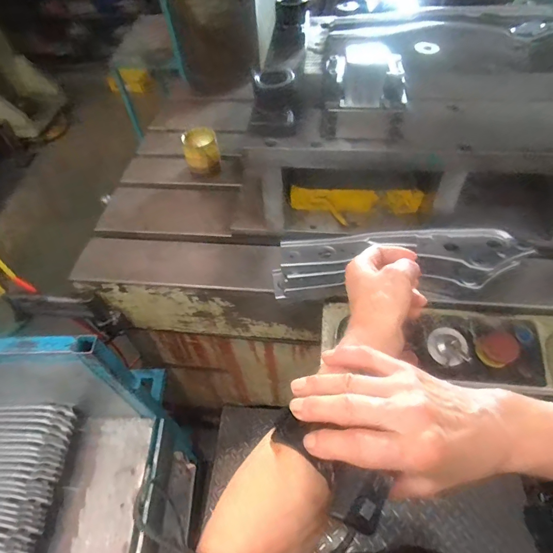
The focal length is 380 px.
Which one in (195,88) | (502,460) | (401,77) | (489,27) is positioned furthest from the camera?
(195,88)

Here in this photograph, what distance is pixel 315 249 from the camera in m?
0.69

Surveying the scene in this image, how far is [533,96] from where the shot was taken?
0.67m

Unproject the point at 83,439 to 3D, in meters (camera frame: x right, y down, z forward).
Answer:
(-0.518, 0.439, 1.023)

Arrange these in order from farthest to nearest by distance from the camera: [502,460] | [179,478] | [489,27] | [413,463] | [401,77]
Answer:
[179,478], [489,27], [401,77], [502,460], [413,463]

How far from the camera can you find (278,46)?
2.877ft

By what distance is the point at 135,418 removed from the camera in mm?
1037

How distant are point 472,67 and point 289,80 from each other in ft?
1.19

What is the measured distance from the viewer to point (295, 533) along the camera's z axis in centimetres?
25.1

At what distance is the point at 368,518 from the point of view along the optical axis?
24.3 cm

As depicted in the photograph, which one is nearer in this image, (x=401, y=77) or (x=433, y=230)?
(x=401, y=77)

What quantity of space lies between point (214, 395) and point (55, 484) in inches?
20.98

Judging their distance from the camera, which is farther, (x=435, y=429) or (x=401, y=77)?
(x=401, y=77)

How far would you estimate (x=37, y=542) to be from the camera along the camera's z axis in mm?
826

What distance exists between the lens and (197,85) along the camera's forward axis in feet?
4.26

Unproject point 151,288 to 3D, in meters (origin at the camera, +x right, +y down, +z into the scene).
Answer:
(-0.254, 0.025, 0.773)

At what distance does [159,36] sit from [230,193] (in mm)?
1344

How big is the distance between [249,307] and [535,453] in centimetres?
59.9

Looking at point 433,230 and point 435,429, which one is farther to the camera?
point 433,230

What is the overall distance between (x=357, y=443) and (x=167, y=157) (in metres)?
0.94

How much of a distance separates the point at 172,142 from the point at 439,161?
2.322 ft

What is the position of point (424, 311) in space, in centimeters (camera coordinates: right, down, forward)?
(27.6, 6.6, 71.1)

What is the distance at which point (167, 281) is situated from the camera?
0.76 m
